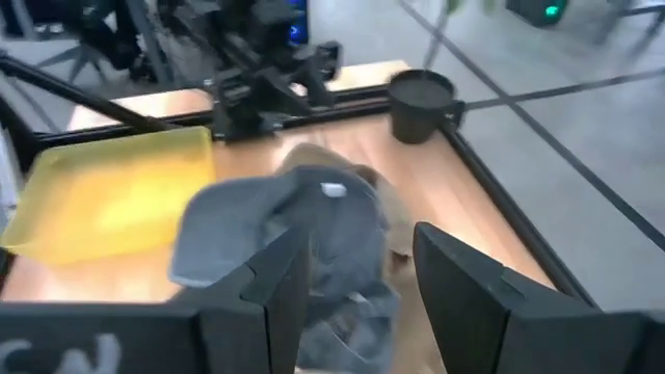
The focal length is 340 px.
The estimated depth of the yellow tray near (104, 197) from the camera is five hundred forty-three millimetres.
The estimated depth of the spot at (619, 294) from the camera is one thousand three hundred thirty-seven millimetres.
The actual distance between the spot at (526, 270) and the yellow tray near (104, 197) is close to six hundred fifty-five millimetres.
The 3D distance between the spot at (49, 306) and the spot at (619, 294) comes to one thousand eight hundred fourteen millimetres.
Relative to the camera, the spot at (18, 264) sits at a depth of four hundred sixty-nine millimetres.
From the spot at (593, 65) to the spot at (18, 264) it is three thousand three hundred thirty-two millimetres.
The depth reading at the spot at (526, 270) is four hundred seventy-two millimetres.
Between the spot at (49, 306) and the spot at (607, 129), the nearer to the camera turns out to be the spot at (49, 306).
